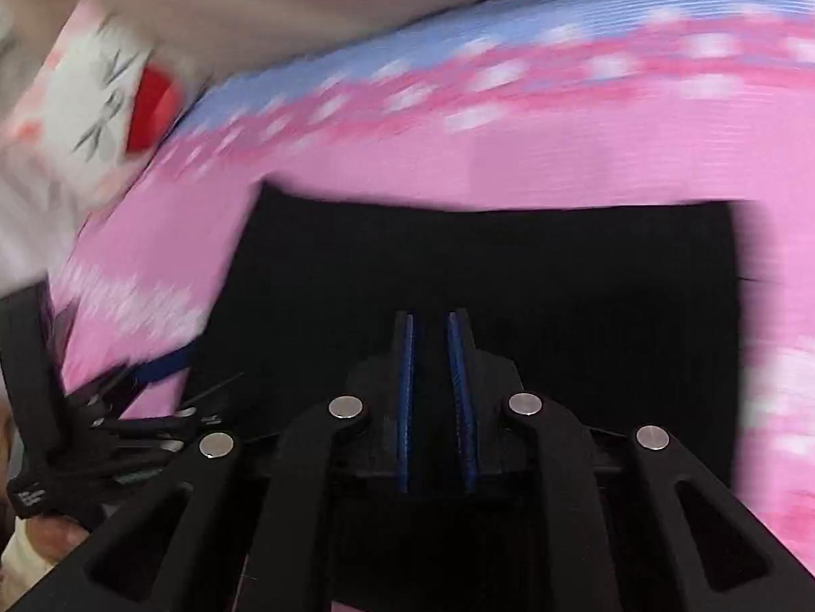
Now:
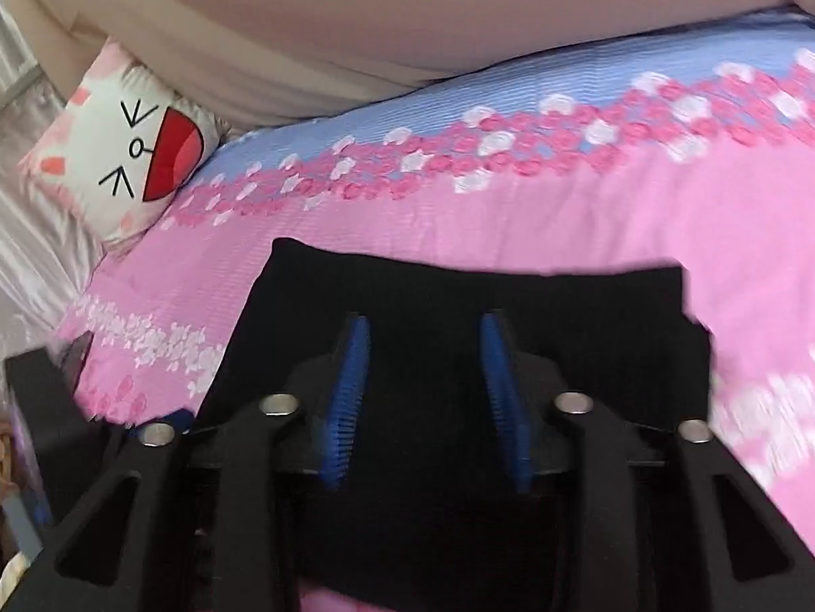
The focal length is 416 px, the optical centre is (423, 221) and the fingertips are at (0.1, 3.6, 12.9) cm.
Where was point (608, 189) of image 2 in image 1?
[624, 126]
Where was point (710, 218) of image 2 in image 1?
[733, 161]
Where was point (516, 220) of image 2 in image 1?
[526, 157]
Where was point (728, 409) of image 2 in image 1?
[758, 372]
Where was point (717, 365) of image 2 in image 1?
[746, 322]
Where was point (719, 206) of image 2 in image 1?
[743, 149]
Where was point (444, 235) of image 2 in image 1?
[447, 174]
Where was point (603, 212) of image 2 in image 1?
[620, 150]
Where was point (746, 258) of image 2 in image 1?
[773, 207]
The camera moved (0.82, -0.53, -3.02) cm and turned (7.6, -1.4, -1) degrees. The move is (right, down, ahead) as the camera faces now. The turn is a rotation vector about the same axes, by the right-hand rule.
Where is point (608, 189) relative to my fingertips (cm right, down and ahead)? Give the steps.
In image 1: (624, 126)
Lens distortion: too large to triangulate
Estimated depth ≈ 29.3 cm
Right of the camera ≈ 14.0 cm
Down from the camera ≈ -2.5 cm
Offset = (right, down, depth) - fingertips = (14.0, -2.5, 29.3) - (0.1, 3.6, 12.9) = (13.9, -6.1, 16.4) cm
If I closed now, would that point be between the fingertips? no
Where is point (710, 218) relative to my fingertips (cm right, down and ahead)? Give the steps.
In image 1: (733, 161)
Lens distortion: too large to triangulate
Estimated depth ≈ 23.2 cm
Right of the camera ≈ 19.3 cm
Down from the camera ≈ -0.2 cm
Offset = (right, down, depth) - fingertips = (19.3, -0.2, 23.2) - (0.1, 3.6, 12.9) = (19.2, -3.8, 10.3) cm
If I closed now, would that point be between the fingertips? no
